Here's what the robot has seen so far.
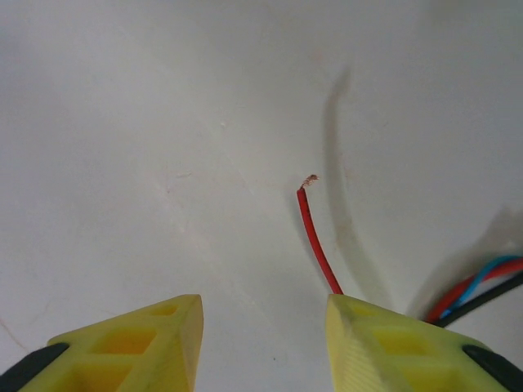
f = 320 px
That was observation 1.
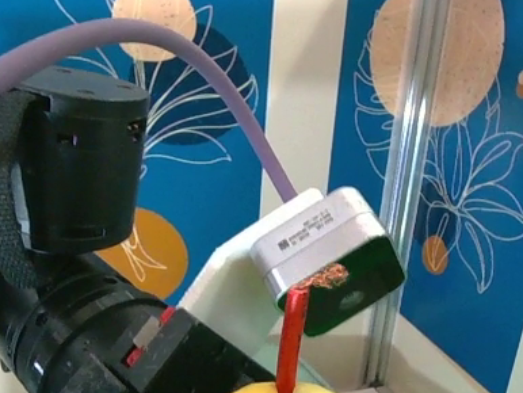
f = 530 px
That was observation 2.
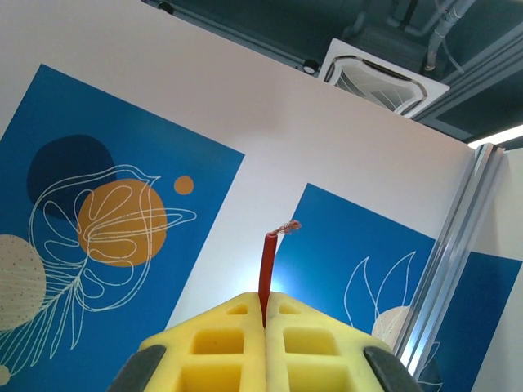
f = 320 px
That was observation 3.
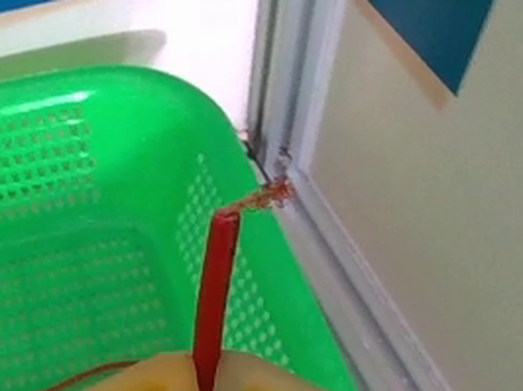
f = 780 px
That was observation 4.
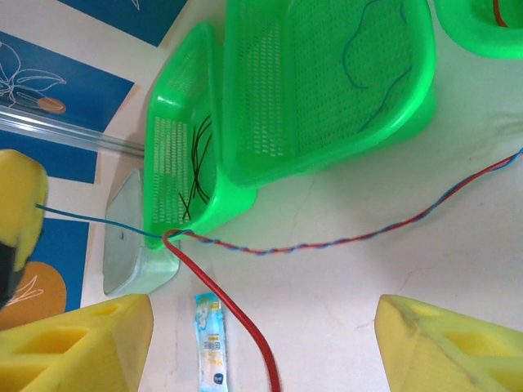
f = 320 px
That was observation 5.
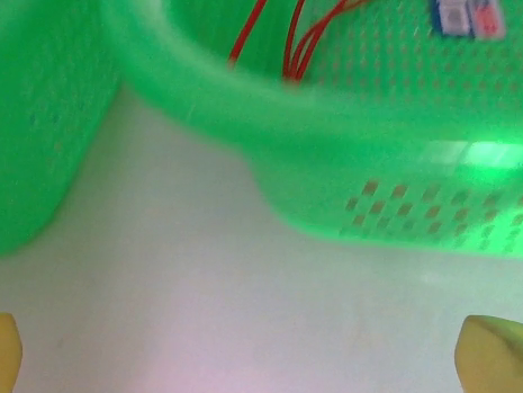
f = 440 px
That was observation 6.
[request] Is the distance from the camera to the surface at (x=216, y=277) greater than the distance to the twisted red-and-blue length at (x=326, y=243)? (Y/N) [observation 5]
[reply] Y.
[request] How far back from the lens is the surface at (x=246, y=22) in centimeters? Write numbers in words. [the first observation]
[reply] Twelve centimetres.
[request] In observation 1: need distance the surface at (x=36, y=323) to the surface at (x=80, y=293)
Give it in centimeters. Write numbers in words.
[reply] Three centimetres.
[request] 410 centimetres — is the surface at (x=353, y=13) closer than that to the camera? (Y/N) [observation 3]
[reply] Y.
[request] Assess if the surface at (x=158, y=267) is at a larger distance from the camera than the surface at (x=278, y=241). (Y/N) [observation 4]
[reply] Y.
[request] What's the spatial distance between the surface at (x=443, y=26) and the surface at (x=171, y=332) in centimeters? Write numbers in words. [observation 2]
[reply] Seventy-four centimetres.
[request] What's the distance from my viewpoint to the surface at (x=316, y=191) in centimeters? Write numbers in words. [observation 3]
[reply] Fifty-eight centimetres.
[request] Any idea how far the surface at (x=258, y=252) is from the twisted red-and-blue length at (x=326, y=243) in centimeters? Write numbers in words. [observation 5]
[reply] Thirteen centimetres.
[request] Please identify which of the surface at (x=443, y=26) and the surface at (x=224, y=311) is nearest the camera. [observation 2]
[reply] The surface at (x=224, y=311).
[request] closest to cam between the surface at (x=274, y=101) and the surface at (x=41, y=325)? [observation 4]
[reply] The surface at (x=41, y=325).
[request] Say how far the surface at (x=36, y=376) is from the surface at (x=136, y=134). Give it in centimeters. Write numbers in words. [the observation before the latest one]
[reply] Ninety-three centimetres.
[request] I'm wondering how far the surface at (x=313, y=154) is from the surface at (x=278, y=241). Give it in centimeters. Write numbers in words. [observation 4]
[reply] Twenty centimetres.
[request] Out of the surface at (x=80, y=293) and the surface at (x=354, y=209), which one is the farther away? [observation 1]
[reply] The surface at (x=80, y=293).
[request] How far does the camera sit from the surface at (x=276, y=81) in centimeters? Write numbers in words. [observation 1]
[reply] Twelve centimetres.
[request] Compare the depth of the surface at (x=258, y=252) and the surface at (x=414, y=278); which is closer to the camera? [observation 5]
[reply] The surface at (x=414, y=278).
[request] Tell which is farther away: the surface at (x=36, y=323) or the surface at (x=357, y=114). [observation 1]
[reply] The surface at (x=36, y=323).
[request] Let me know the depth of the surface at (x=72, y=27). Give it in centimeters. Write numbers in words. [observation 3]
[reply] Fifty-nine centimetres.
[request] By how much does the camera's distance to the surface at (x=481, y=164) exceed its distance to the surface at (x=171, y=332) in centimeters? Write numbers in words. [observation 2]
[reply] Fifty-five centimetres.
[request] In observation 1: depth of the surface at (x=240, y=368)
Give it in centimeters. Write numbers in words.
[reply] Fourteen centimetres.
